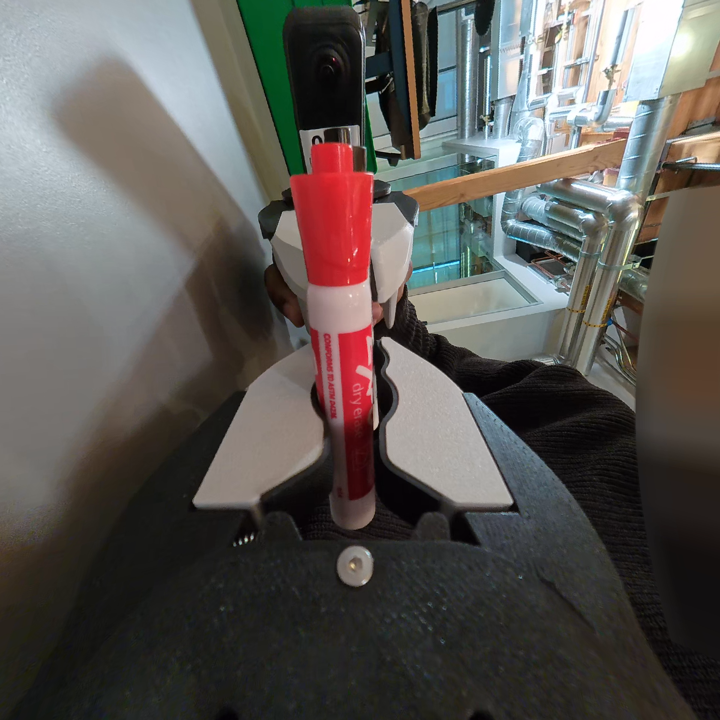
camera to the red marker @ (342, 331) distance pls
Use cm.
7.5 centimetres from the camera.

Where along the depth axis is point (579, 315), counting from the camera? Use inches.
Looks like 109.1 inches.

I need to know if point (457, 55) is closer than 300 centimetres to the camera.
No.

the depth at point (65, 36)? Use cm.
It's roughly 9.7 centimetres from the lens.

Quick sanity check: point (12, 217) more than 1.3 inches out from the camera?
Yes.

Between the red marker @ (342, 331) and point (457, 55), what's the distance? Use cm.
Roughly 617.2 centimetres in a straight line.

